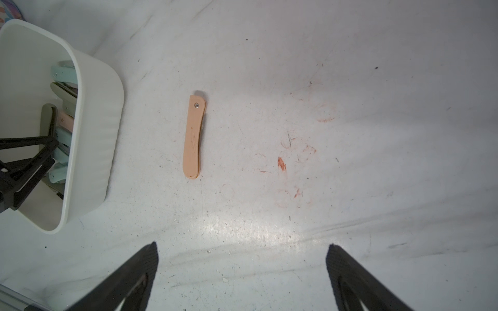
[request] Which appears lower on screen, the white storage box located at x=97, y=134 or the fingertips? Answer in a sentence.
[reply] The fingertips are lower in the camera image.
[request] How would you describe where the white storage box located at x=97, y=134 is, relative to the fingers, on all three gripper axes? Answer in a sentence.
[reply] You'd move 189 millimeters to the left, 9 millimeters up and 151 millimeters forward.
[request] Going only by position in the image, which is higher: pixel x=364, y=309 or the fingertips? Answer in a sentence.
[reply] The fingertips are higher in the image.
